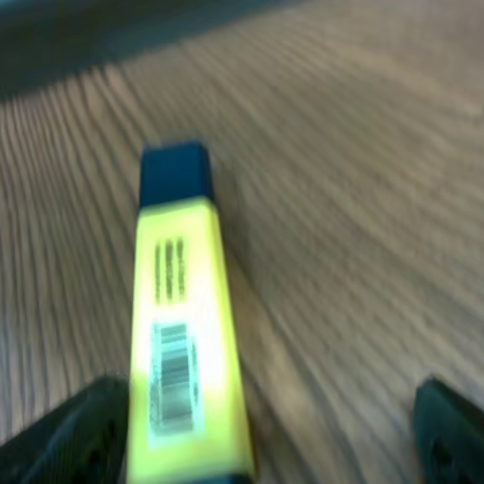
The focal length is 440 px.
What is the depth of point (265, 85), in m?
0.206
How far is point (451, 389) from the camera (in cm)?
8.5
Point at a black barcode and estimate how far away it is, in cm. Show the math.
Pixel: (175, 382)
Edges: (174, 324), (174, 434)
Size in the image = 434 - 324 = 110 px
Physical size ≈ 2.5 cm
Distance = focal length × physical size / size in the image = 440 × 2.5 / 110 = 10.0 cm
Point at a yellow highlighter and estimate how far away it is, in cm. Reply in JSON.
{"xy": [190, 437], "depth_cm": 8.8}
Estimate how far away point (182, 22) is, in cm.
24.5
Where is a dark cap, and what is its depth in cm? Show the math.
Pixel: (175, 166)
Edges: (141, 177), (209, 170)
Size in the image = √((209 - 141)² + (177 - 170)²) = 68 px
Physical size ≈ 2.2 cm
Distance = focal length × physical size / size in the image = 440 × 2.2 / 68 = 14.2 cm
